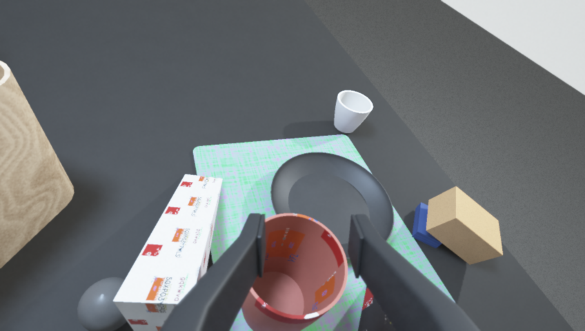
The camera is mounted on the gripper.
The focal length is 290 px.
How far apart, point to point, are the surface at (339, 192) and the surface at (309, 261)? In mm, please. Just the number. 135
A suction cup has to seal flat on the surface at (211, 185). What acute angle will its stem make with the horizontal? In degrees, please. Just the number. 63
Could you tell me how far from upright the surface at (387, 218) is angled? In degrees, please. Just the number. 51
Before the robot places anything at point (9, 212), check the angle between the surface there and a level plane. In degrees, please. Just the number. 90
